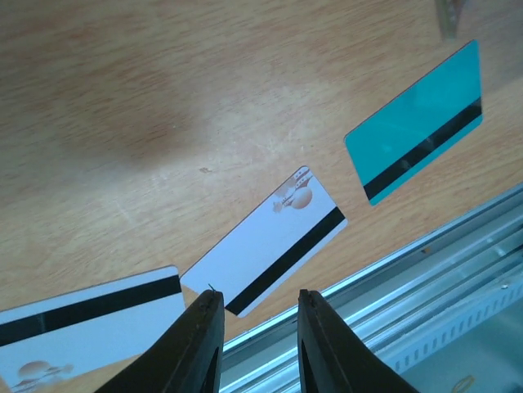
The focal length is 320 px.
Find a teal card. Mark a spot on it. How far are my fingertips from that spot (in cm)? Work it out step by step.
Where the fingertips would meet: at (261, 307), depth ≈ 9.5 cm
Teal card: at (420, 124), depth ≈ 17.1 cm
Forward = object depth − fingertip depth = 17.1 − 9.5 = 7.6 cm
Right of the fingertips ≈ 8.6 cm
Down from the fingertips ≈ -7.1 cm
Total distance = √(forward² + right² + down²) = √(7.6² + 8.6² + (-7.1)²) = 13.5 cm
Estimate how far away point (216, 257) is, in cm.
16.1
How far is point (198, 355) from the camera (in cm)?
7.4
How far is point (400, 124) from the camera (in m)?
0.166
